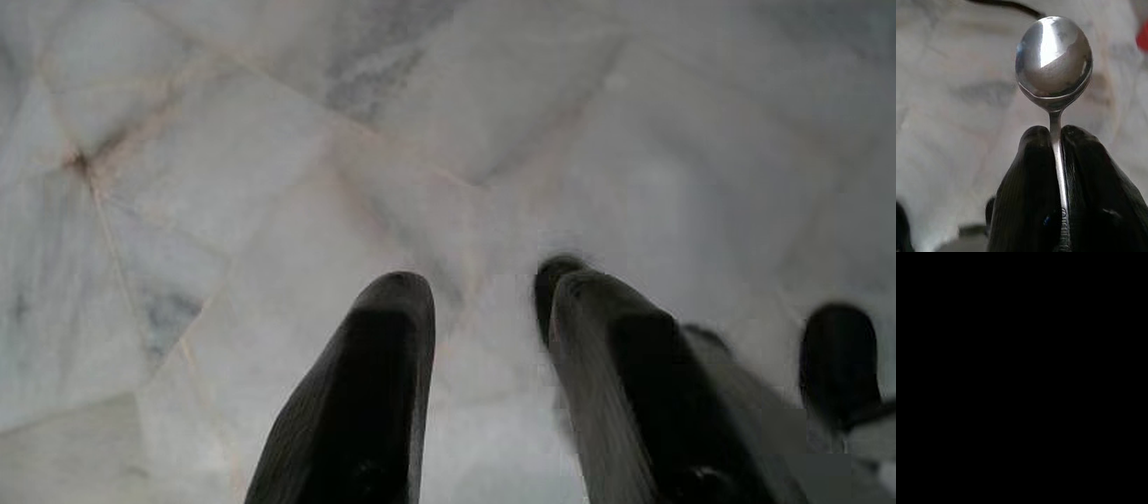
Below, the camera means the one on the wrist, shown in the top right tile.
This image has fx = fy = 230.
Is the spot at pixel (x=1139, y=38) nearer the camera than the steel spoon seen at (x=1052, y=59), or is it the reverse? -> steel spoon seen at (x=1052, y=59)
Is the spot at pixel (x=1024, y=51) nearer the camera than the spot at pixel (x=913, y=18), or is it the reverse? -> spot at pixel (x=1024, y=51)
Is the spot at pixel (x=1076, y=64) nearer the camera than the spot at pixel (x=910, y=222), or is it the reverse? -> spot at pixel (x=1076, y=64)
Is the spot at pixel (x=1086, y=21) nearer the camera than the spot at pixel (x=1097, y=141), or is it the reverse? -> spot at pixel (x=1097, y=141)
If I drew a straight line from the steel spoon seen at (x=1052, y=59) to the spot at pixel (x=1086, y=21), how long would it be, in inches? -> 30.9
